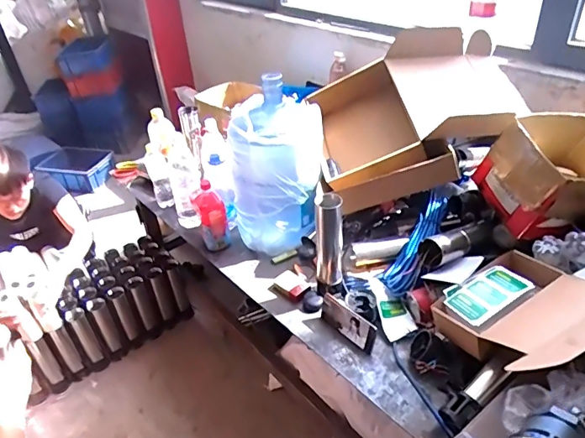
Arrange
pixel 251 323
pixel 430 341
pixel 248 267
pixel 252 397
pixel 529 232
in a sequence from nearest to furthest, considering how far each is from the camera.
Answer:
1. pixel 430 341
2. pixel 529 232
3. pixel 248 267
4. pixel 252 397
5. pixel 251 323

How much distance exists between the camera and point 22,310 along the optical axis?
1540 millimetres

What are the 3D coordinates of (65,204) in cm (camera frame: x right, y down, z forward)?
(-89.0, -5.8, 183.6)

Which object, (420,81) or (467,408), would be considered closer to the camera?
(467,408)

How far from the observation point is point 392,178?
1.223 meters

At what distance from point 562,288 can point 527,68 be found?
3.081 ft

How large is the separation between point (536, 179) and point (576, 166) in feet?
1.327

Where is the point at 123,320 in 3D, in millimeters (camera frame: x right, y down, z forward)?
(-670, 402, 1864)

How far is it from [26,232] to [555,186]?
1897 millimetres

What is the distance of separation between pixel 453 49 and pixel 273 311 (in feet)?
3.288

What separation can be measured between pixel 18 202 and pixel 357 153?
120.9 centimetres

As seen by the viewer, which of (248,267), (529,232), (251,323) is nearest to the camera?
(529,232)

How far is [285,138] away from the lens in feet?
4.201

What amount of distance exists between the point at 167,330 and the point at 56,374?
433mm

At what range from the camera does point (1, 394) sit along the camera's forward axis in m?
1.007

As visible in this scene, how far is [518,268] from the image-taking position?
106.9 cm

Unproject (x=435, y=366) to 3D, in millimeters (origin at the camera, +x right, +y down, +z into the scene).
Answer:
(306, 315, 1003)

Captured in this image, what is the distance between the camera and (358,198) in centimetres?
124.7

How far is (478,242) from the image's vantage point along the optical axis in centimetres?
121.1

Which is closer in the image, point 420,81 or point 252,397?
point 420,81

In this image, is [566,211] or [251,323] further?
[251,323]

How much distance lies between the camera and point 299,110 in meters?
1.331

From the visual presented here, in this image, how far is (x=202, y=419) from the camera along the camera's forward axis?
1.634m
